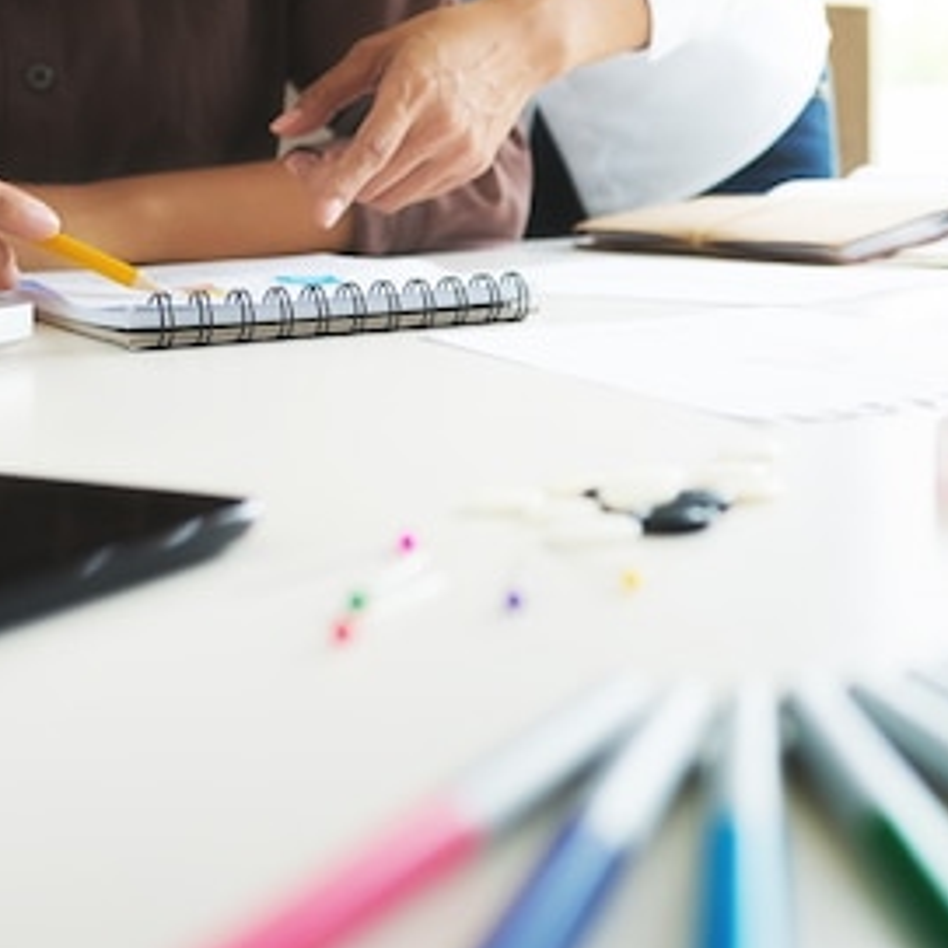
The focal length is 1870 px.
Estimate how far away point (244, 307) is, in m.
0.810
